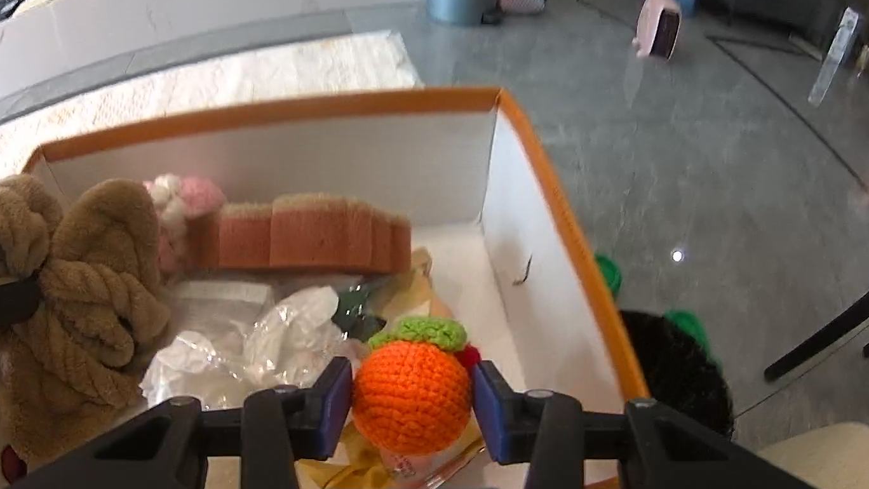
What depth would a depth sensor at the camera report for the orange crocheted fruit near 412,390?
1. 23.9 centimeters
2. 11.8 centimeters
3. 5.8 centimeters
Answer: 2. 11.8 centimeters
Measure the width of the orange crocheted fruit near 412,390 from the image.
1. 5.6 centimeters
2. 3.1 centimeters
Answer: 2. 3.1 centimeters
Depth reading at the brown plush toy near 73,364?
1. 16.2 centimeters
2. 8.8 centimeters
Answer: 1. 16.2 centimeters
